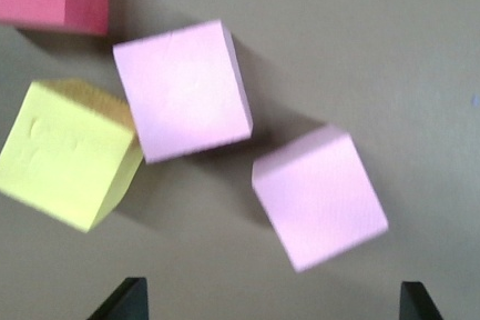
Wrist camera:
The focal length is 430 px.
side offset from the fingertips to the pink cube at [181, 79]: Left 5.4 cm.
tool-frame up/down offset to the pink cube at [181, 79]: Up 8.9 cm.
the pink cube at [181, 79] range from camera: 22.8 cm.
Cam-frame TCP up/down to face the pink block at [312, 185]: Up.
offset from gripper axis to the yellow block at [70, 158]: Left 11.4 cm and up 4.7 cm.
